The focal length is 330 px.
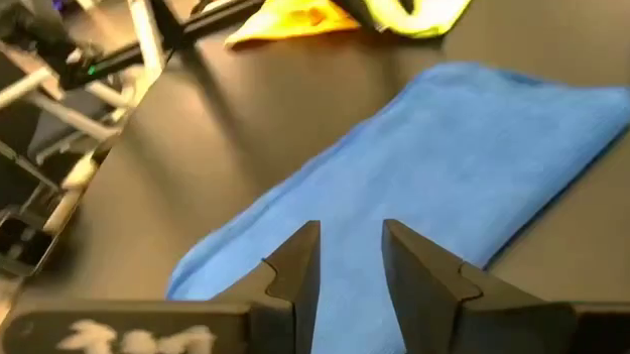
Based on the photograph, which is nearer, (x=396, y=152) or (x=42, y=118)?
(x=396, y=152)

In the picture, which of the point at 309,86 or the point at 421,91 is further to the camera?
the point at 309,86

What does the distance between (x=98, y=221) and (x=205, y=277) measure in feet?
0.532

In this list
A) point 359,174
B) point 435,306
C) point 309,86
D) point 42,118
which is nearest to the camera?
point 435,306

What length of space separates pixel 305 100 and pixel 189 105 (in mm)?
169

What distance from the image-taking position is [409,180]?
0.206 metres

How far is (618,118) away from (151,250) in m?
0.314

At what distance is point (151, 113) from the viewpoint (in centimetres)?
42.4

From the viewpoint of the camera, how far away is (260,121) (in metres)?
0.316

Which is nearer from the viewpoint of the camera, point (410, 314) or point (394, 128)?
point (410, 314)

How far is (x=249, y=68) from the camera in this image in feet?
1.328

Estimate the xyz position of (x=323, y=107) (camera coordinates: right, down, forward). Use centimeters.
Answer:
(0.7, -6.3, 29.4)

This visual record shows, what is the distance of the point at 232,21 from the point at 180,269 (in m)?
0.461

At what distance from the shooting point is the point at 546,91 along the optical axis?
21.0cm

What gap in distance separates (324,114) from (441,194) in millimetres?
133

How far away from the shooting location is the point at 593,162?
0.172m

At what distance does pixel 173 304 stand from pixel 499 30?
12.95 inches

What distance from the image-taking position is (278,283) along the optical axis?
0.211 feet

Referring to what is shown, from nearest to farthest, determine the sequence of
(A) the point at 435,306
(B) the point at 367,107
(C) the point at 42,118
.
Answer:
1. (A) the point at 435,306
2. (B) the point at 367,107
3. (C) the point at 42,118

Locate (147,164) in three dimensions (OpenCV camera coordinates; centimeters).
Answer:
(-17.4, -1.3, 34.0)

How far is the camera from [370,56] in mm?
322

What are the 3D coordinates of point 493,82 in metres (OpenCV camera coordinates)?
(0.130, -0.069, 0.236)

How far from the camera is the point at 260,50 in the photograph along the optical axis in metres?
0.427
